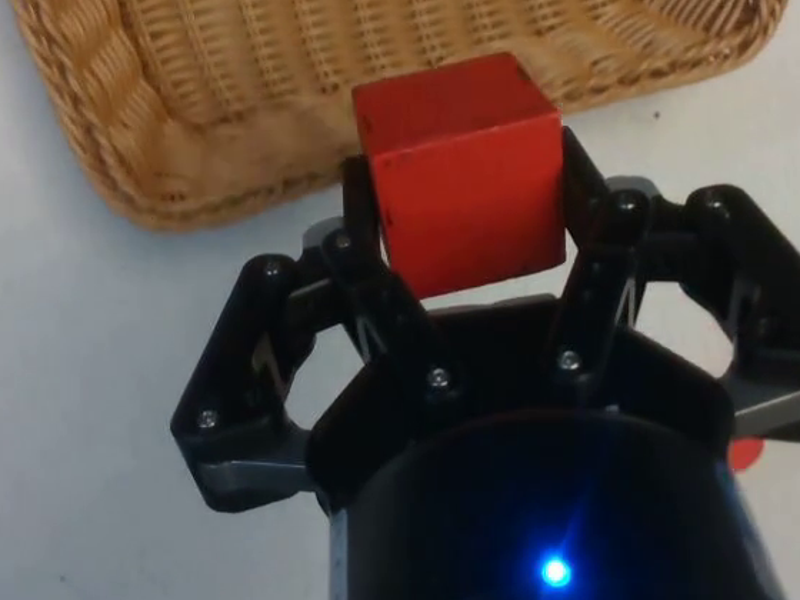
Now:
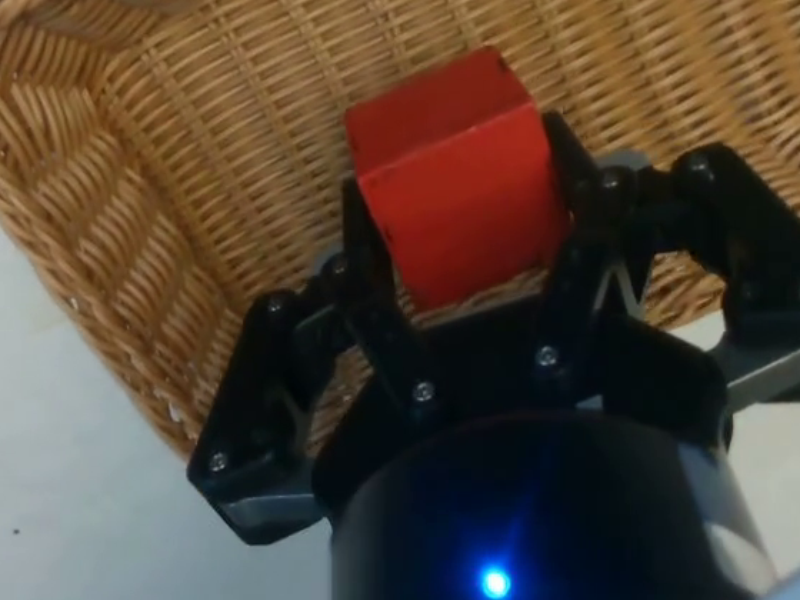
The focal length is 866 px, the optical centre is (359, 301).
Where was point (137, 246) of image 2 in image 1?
out of view
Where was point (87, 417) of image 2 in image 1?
out of view
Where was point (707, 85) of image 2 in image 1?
out of view
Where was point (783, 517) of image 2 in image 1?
hidden
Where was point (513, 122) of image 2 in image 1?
moved
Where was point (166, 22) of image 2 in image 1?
out of view
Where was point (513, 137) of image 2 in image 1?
moved
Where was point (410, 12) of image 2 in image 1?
out of view
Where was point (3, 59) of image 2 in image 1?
out of view
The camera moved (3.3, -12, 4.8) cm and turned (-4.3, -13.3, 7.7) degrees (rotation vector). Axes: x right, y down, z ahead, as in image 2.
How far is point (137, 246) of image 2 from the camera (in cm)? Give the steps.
Same point in image 1: out of view, so can't triangulate
Depth by eye ≈ 30.9 cm
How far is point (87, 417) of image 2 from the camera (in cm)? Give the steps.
Same point in image 1: out of view, so can't triangulate
Depth by eye ≈ 37.8 cm
